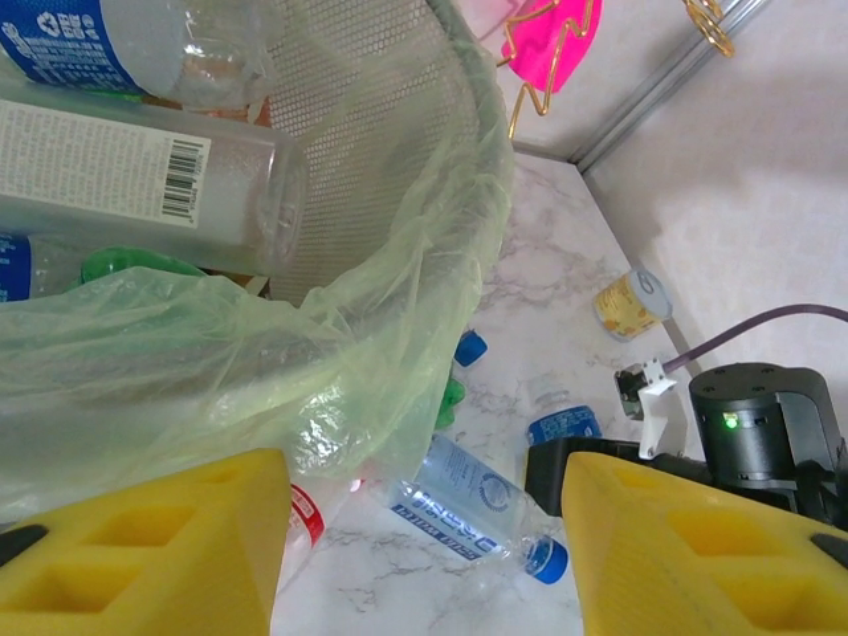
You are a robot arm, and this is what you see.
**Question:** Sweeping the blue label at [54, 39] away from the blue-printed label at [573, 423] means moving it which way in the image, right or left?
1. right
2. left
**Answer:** 2. left

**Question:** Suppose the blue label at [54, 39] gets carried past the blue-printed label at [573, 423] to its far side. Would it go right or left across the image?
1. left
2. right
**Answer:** 2. right

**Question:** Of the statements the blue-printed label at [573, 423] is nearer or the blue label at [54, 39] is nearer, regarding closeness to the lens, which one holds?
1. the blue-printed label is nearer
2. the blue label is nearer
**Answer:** 2. the blue label is nearer

